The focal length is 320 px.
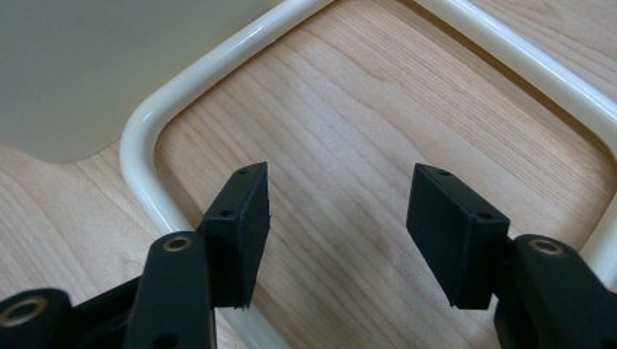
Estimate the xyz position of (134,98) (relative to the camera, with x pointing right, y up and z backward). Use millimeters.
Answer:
(-68, 30, -123)

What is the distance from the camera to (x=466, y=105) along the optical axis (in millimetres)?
141

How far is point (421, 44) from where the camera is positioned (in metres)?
0.15

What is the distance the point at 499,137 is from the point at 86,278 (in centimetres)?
17.3

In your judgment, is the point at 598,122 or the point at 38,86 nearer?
the point at 38,86

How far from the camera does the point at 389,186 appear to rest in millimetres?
127

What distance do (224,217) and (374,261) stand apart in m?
0.07

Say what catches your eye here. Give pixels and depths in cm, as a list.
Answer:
- cream tubular handle [175, 93]: 12.5 cm

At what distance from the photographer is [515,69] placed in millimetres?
138

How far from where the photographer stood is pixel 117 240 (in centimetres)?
11.8

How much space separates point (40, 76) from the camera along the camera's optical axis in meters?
0.09

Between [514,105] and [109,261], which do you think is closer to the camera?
[109,261]

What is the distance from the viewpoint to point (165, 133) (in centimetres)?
13.3

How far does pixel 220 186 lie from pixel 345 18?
0.339ft

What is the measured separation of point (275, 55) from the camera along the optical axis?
14.8cm

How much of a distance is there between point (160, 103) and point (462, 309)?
0.397 ft

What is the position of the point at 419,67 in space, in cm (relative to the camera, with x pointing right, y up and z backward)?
(5.2, 5.0, -14.8)
